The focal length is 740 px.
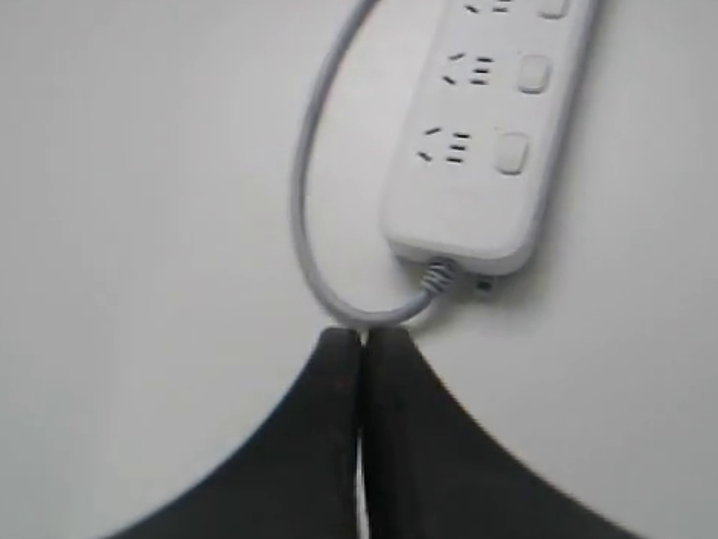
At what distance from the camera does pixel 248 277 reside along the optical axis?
0.383 meters

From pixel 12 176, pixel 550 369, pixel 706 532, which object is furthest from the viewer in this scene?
pixel 12 176

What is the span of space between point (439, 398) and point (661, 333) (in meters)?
0.251

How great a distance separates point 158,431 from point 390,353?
28.5 centimetres

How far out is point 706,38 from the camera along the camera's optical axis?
35.6 cm

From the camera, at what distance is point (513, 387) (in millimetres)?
324

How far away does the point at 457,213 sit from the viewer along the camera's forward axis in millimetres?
329

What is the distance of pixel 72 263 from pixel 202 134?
0.335ft

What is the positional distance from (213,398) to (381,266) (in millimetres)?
102

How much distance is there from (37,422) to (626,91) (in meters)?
0.335

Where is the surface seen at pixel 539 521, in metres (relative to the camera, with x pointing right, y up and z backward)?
(0.015, -0.021, -0.066)

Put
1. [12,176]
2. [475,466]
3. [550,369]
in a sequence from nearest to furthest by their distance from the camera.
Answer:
[475,466], [550,369], [12,176]

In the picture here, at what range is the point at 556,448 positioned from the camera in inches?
12.25

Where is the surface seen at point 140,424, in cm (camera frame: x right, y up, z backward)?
(-10.5, -7.4, -36.9)

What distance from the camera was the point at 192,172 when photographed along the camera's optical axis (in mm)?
419

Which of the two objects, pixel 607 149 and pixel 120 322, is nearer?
pixel 607 149

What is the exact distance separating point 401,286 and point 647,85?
0.153 meters

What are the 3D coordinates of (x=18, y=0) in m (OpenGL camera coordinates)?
(-0.242, 0.191, -0.523)

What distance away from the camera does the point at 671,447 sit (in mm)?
300

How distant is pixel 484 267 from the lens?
328 millimetres

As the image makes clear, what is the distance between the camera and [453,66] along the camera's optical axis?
358 mm

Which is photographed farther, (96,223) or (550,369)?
(96,223)

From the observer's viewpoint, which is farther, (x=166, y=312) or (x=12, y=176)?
(x=12, y=176)
